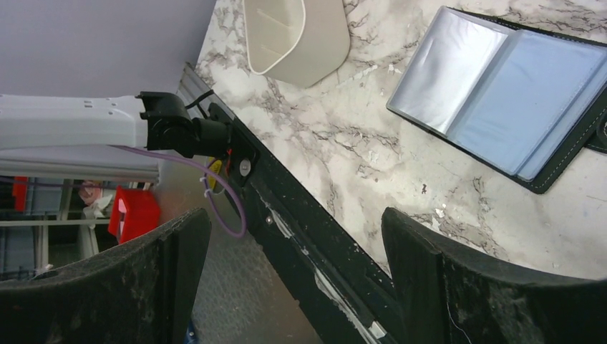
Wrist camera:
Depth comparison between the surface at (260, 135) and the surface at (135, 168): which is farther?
The surface at (135, 168)

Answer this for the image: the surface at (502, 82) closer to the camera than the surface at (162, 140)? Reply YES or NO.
YES

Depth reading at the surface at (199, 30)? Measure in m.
0.693m

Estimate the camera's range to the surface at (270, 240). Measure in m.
0.447m

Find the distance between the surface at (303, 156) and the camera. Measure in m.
0.413m

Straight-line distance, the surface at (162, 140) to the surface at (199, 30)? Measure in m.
0.373m

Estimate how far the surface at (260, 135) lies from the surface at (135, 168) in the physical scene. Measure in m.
0.449m

